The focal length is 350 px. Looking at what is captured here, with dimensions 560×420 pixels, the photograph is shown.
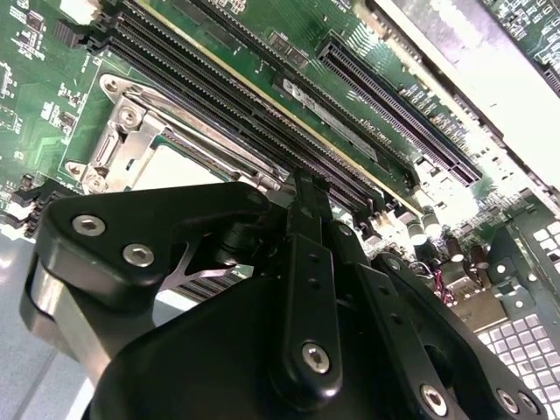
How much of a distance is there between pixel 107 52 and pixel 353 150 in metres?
0.112

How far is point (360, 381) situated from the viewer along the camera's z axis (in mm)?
71

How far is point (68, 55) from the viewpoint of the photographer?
0.138 metres

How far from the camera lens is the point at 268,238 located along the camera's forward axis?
0.116 meters

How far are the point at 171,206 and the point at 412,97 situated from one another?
0.105 meters

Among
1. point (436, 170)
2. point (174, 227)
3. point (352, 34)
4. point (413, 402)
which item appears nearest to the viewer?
point (413, 402)

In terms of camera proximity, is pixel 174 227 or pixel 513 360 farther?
pixel 513 360

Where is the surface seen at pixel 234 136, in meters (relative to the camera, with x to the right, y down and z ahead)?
(-0.020, -0.032, 0.154)

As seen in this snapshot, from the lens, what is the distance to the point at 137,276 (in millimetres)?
67

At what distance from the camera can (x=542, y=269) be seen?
156mm

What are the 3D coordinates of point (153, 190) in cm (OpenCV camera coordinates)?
(-3.4, -0.5, 9.3)

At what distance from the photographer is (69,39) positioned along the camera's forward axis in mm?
115

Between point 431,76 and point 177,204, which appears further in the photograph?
point 177,204

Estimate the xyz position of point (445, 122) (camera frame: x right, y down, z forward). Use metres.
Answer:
(0.070, -0.036, 0.144)

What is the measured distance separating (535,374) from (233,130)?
0.173m

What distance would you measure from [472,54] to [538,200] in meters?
0.142

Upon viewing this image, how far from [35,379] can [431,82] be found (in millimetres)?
212

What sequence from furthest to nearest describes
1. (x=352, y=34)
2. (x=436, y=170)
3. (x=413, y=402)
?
(x=436, y=170) → (x=352, y=34) → (x=413, y=402)

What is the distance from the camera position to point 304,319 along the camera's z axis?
70mm

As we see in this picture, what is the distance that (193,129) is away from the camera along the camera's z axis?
153 millimetres

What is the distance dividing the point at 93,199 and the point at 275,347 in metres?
0.052

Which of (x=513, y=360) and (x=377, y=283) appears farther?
(x=513, y=360)

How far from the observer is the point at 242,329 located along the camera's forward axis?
0.071m
